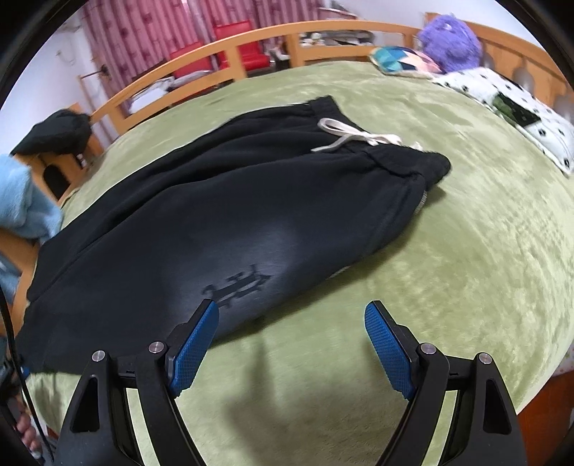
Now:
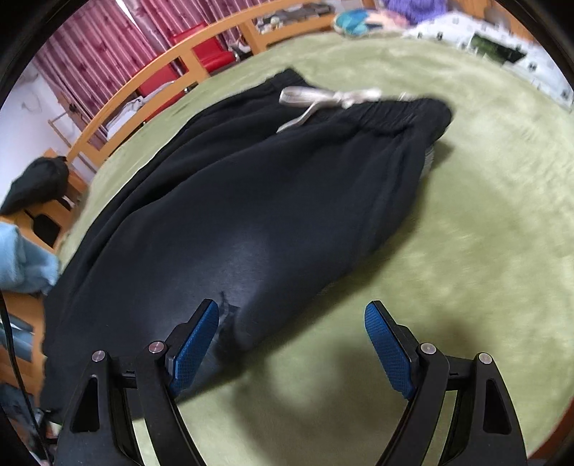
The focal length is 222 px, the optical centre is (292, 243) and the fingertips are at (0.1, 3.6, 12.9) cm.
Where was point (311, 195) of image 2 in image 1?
[334, 207]
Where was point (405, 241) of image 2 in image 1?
[395, 253]
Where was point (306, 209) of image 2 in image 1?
[329, 216]
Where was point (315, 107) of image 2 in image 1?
[346, 140]
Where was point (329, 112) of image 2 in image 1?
[356, 144]
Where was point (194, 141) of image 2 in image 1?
[241, 140]
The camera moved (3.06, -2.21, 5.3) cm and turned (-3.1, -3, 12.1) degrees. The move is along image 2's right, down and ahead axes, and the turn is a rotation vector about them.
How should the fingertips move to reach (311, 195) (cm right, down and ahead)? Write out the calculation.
In image 1: (334, 207)
Lens distortion: small
With the camera's turn undone = (334, 207) rotated by (3.1, 3, -12.1) degrees = (337, 185)
Parallax in x = 337 - 311 = 26 px
Pixels from centre = 337 - 292 = 45 px
Depth = (focal length * move right - pixels from centre * move ahead) / parallax = (222 * 3.06 - 45 * 5.3) / 26 = (679.32 - 238.5) / 26 = 440.82 / 26 = 17.0 cm
Right of the camera = (x - centre x) * depth / focal length = (311 - 292) * 17.0 / 222 = 1.5 cm
Down from the camera = (y - centre y) * depth / focal length = (195 - 243) * 17.0 / 222 = -3.7 cm
Offset = (right, down, depth) - fingertips = (1.5, -3.7, 17.0) - (0.1, 3.6, 12.9) = (1.4, -7.3, 4.1) cm
Between the fingers? no
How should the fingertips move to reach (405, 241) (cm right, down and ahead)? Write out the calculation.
In image 1: (395, 253)
Lens distortion: too large to triangulate
Depth ~ 13.8 cm
Right of the camera ~ 7.8 cm
Down from the camera ~ -0.1 cm
Offset = (right, down, depth) - fingertips = (7.8, -0.1, 13.8) - (0.1, 3.6, 12.9) = (7.7, -3.7, 0.9) cm
Between the fingers? no
